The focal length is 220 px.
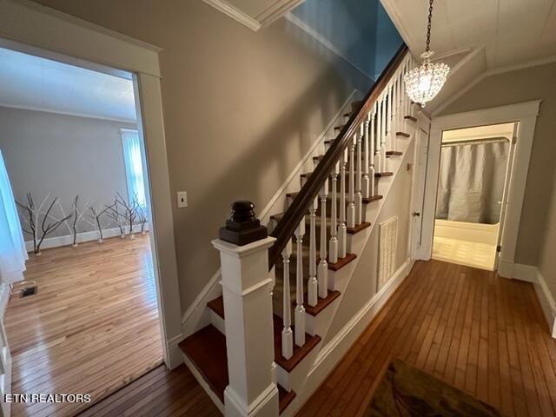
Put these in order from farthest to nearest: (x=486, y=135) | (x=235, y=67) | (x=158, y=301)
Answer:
(x=486, y=135) → (x=235, y=67) → (x=158, y=301)

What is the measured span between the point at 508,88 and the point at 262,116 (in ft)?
10.0

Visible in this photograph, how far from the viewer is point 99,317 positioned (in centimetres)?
211

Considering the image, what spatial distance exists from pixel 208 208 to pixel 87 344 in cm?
150

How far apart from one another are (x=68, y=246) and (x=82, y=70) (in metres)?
3.47

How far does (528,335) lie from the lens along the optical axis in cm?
180

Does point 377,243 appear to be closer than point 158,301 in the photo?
No

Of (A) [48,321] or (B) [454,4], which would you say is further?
(A) [48,321]

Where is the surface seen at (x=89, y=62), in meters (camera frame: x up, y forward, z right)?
(0.73, 1.10, -0.95)

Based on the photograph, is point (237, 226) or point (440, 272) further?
point (440, 272)

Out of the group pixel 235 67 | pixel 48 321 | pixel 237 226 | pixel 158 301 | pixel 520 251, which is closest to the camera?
pixel 237 226

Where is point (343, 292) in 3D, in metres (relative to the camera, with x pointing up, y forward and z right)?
(-0.58, 1.52, 0.45)

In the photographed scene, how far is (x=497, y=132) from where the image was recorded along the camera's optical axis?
13.0ft

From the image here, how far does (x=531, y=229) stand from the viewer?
104 inches

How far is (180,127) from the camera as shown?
1.47 meters

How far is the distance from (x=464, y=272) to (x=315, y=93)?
3067 millimetres

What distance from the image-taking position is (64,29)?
1.01 meters

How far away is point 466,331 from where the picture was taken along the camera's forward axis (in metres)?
1.87

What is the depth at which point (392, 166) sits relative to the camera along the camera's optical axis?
6.70 feet

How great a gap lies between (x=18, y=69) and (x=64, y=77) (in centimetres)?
37

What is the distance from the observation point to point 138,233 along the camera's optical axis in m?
5.21

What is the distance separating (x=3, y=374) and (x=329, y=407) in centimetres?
196

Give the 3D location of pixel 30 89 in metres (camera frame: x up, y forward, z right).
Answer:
(1.62, 2.97, -3.36)
